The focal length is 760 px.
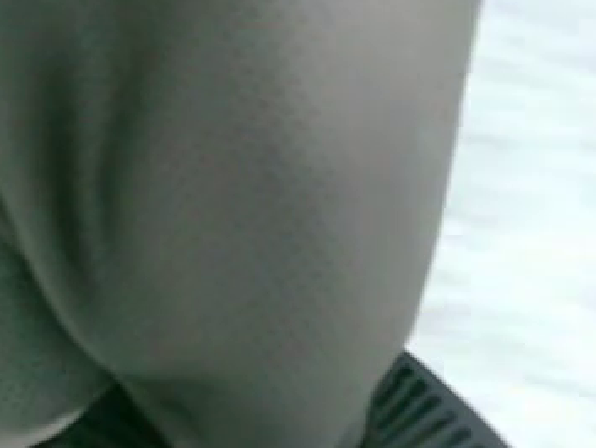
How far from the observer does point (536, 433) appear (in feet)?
0.477

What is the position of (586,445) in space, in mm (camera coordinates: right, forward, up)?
(55, 145, -42)

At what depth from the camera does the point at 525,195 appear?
5.17 inches

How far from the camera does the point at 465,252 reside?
0.136m

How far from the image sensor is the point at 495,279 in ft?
0.449

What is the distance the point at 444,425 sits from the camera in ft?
0.329

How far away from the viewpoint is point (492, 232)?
134mm

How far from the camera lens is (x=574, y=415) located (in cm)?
14.4

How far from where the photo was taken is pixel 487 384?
143 millimetres

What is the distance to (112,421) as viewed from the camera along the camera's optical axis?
0.101 metres
